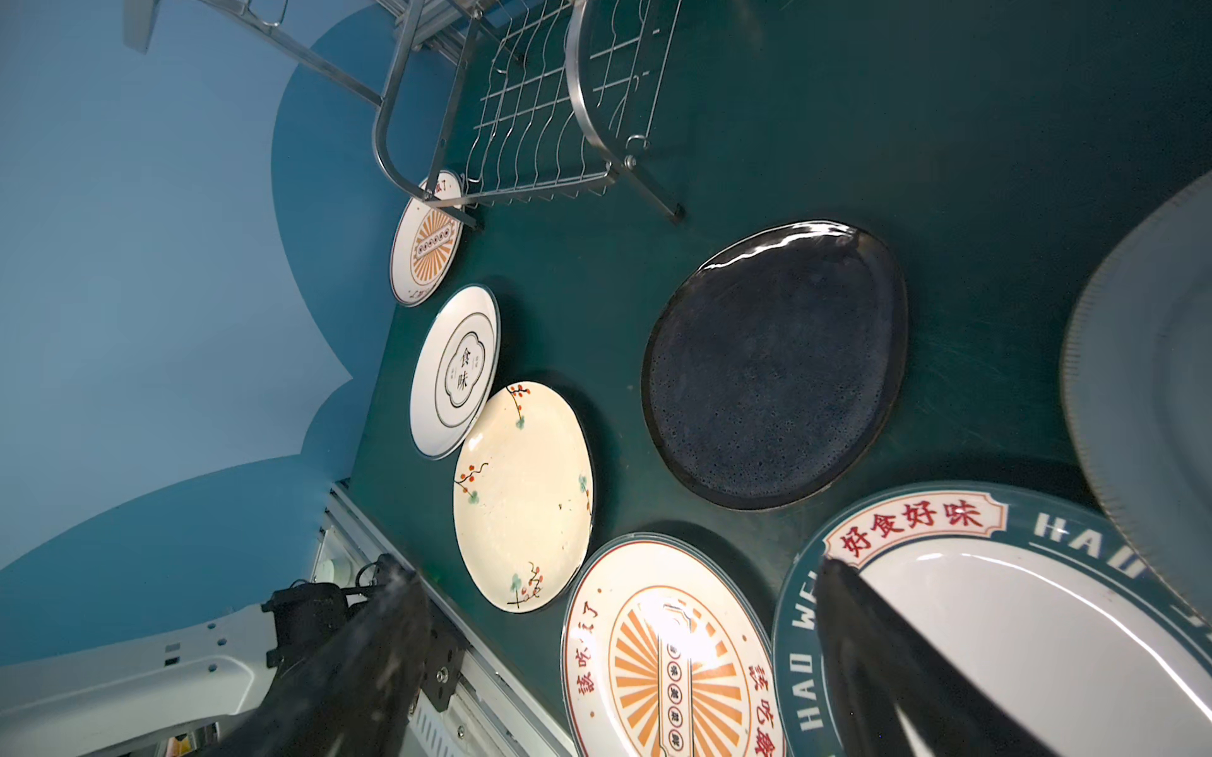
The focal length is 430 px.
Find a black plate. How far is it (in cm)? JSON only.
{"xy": [774, 366], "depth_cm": 29.1}
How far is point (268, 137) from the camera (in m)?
0.59
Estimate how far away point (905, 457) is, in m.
0.25
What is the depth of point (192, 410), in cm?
56.5
